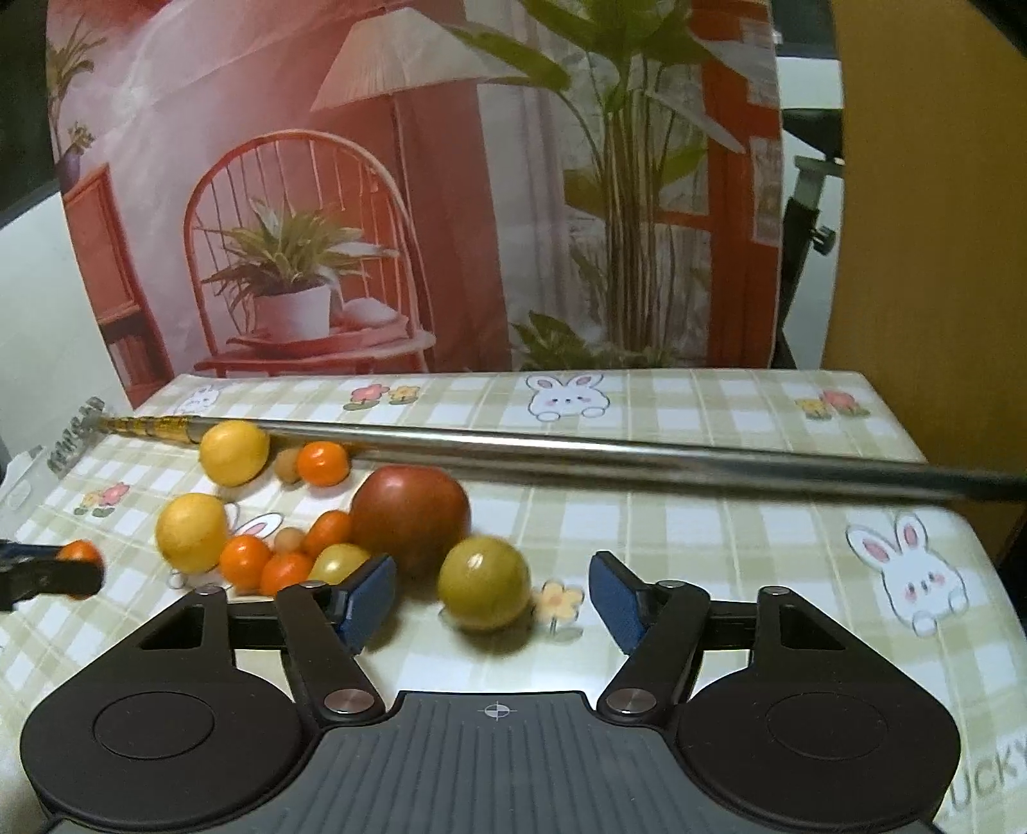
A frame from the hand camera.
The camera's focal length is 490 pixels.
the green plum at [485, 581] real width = 4.8 cm
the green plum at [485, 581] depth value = 22.6 cm
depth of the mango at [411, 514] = 25.6 cm
